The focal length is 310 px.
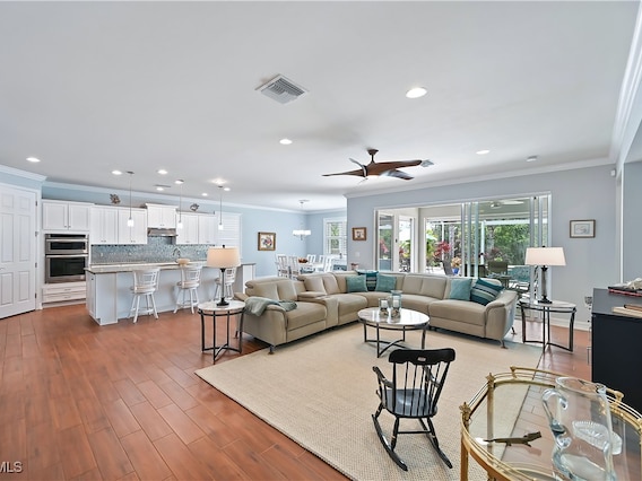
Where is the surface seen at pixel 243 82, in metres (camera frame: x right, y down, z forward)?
(-0.64, -1.29, 2.46)

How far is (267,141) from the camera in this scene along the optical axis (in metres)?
3.88

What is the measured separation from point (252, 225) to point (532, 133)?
8.48 metres

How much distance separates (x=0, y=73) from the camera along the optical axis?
88.1 inches

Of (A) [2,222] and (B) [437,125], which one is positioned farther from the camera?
(A) [2,222]

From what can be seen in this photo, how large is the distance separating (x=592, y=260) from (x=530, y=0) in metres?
4.89

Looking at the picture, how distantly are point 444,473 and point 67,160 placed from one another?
6.17 meters

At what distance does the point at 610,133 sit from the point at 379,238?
4664 mm

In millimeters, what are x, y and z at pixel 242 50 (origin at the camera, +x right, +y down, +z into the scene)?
(-534, -1284, 2030)

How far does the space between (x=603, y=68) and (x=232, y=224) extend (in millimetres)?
9030

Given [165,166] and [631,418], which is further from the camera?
[165,166]

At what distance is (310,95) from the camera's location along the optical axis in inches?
105

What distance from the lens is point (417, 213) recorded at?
29.0ft

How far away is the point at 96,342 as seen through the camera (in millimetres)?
4025

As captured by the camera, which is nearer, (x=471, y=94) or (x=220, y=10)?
(x=220, y=10)

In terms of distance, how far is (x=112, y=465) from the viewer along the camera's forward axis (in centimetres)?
186

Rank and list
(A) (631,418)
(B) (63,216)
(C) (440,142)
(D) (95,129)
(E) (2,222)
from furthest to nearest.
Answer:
(B) (63,216) → (E) (2,222) → (C) (440,142) → (D) (95,129) → (A) (631,418)

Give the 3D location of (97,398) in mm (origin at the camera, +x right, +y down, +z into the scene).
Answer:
(-1997, 1406, 2625)

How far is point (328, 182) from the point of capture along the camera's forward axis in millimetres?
6574

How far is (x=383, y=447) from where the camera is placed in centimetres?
211

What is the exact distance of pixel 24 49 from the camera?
196cm

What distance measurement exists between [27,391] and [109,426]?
3.92ft

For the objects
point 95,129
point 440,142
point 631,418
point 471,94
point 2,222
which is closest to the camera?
point 631,418
